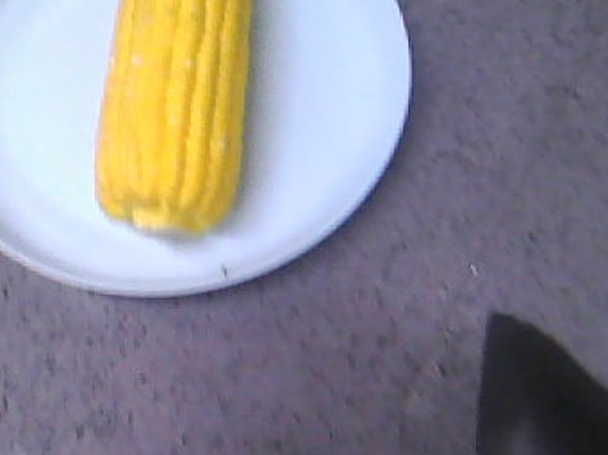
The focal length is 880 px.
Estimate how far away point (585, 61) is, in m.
0.348
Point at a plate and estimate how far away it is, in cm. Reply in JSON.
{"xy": [4, 109], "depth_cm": 34.6}
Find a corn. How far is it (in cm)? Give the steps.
Location: (182, 27)
Edge pixels: (120, 5), (251, 19)
Span in the image = √((251 - 120)² + (19 - 5)²) = 132 px
Actual span ≈ 4.8 cm
Distance from the camera = focal length × actual span / span in the image = 880 × 4.8 / 132 = 32.0 cm
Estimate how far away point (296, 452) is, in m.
0.296
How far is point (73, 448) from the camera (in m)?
0.299
